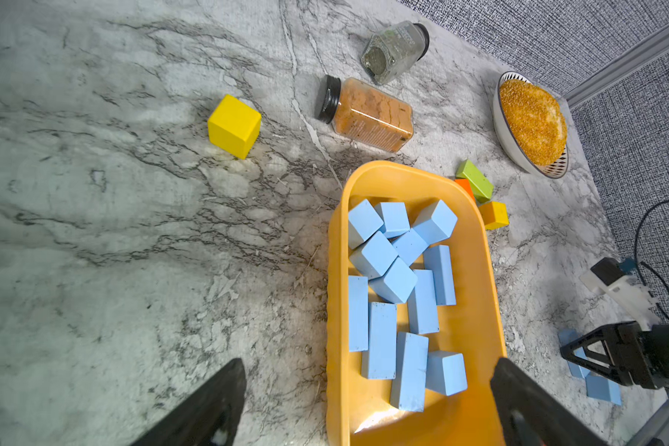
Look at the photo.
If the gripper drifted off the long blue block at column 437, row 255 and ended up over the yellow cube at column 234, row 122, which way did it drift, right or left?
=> Left.
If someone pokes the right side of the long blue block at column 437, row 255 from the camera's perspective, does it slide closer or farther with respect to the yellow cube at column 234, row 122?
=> Closer.
